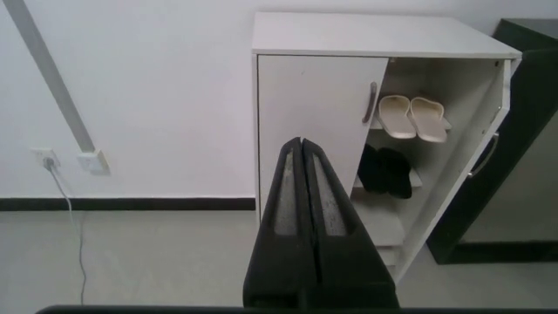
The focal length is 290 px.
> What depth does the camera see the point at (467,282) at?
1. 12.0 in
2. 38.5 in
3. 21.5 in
2. 38.5 in
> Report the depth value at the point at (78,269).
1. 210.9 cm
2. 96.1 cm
2. 96.1 cm
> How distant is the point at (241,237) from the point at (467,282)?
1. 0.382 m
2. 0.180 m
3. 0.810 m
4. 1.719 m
3. 0.810 m
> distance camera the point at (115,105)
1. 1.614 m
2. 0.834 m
2. 0.834 m
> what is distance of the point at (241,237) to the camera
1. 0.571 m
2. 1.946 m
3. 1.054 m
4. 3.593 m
3. 1.054 m
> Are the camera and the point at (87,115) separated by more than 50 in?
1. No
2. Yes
1. No
